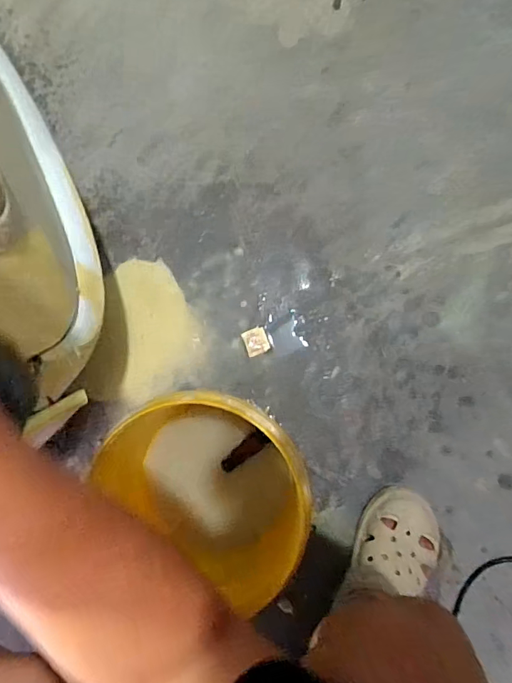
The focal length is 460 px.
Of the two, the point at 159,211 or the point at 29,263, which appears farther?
the point at 159,211

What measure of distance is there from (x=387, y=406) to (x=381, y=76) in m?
0.552

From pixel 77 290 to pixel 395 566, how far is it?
57.9 cm

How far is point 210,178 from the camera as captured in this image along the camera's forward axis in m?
0.802

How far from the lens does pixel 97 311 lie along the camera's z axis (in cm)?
56.4

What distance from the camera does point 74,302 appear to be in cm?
52.4

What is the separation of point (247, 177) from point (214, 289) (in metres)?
0.200

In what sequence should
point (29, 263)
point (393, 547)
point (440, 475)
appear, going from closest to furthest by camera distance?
1. point (29, 263)
2. point (393, 547)
3. point (440, 475)

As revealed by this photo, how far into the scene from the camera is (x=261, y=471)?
0.723 meters

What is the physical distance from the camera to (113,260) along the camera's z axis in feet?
2.675

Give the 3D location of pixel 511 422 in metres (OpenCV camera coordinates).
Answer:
(0.412, 0.130, 0.748)

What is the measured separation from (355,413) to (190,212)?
1.456 feet

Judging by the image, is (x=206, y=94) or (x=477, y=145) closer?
(x=477, y=145)

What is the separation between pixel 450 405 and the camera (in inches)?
30.12

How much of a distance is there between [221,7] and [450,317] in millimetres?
665

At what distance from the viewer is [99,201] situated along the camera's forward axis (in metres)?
0.813

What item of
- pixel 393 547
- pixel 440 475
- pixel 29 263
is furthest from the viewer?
pixel 440 475

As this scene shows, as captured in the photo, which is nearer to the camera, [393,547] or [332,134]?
[393,547]

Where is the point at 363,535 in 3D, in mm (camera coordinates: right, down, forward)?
(167, 299, 718)

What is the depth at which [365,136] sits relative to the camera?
2.512ft

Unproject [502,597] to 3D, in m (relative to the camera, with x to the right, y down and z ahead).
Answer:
(0.392, 0.406, 0.738)

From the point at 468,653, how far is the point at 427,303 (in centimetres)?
52.4

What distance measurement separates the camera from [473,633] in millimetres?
764
